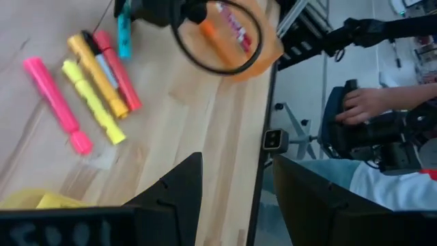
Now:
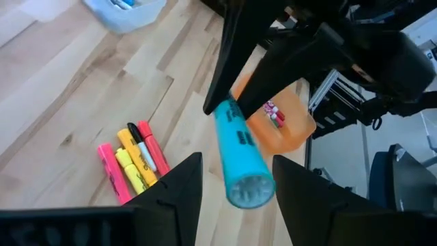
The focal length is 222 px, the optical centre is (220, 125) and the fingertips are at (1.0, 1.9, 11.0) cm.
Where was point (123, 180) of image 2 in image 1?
[66, 102]
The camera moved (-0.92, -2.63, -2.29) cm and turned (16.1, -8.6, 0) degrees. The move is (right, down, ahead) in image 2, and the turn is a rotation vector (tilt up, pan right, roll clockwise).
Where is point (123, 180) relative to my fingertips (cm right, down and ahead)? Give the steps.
In image 1: (66, 102)
Lens distortion: small
With the camera's turn undone = (66, 102) rotated by (-16.1, 8.6, 0) degrees = (110, 164)
Disparity in y = 164 - 180 = -16 px
Pixels from centre = 164 - 125 = 39 px
Depth = (focal length · move down - pixels from centre · move ahead) / disparity = (222 · (-2.63) - 39 · (-2.29)) / (-16) = (-583.86 - (-89.31)) / (-16) = -494.55 / (-16) = 30.9 cm
Right of the camera = (x - centre x) · depth / focal length = (123 - 220) · 30.9 / 222 = -13.5 cm
Down from the camera = (y - centre y) · depth / focal length = (180 - 125) · 30.9 / 222 = 7.7 cm
From the fingertips = (right, down, depth) - fingertips = (-13.5, 7.7, 30.9) - (1.0, 1.9, 11.0) = (-14.5, 5.8, 19.9) cm
Is that point where the fingertips would close? no
